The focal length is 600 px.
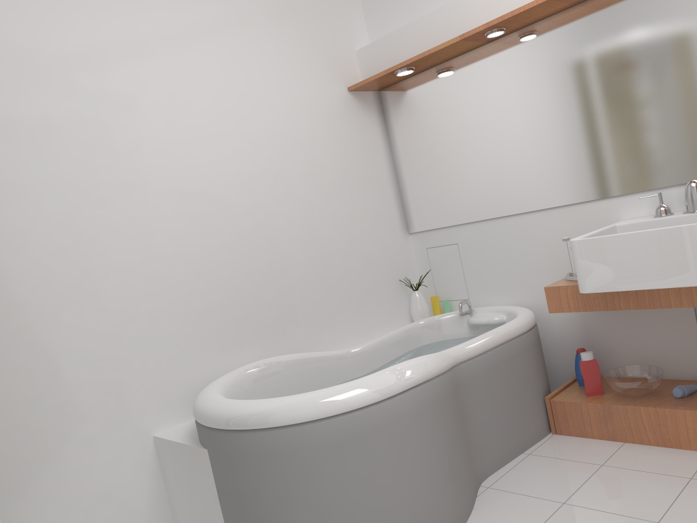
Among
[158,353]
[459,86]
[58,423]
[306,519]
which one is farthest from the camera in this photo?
[459,86]

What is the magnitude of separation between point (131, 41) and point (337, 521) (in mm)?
2125

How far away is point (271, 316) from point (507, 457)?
127 centimetres

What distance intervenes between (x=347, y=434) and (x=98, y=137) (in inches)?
62.0

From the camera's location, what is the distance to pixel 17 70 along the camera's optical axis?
2.30 meters

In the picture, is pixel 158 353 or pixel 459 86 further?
pixel 459 86

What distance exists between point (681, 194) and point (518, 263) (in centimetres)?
88

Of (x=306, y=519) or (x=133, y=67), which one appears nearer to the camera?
(x=306, y=519)

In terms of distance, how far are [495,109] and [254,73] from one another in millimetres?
1255

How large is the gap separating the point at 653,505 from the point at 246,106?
95.5 inches

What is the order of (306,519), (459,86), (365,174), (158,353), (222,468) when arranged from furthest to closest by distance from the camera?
(365,174), (459,86), (158,353), (222,468), (306,519)

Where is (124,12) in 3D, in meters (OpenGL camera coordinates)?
(-0.97, 1.08, -2.62)

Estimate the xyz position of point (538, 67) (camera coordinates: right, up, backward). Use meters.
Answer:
(0.92, 0.94, -2.92)

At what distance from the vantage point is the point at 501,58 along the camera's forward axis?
10.0 ft

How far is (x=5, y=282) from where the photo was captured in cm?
220

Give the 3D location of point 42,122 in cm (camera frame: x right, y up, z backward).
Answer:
(-119, 54, -235)

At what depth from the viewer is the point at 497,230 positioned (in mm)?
3274

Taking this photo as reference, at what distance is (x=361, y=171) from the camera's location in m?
3.50

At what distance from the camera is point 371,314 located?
343cm

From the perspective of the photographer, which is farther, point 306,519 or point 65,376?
point 65,376

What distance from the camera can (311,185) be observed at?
3231 mm

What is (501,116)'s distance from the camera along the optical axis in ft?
10.2

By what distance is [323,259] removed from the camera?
127 inches
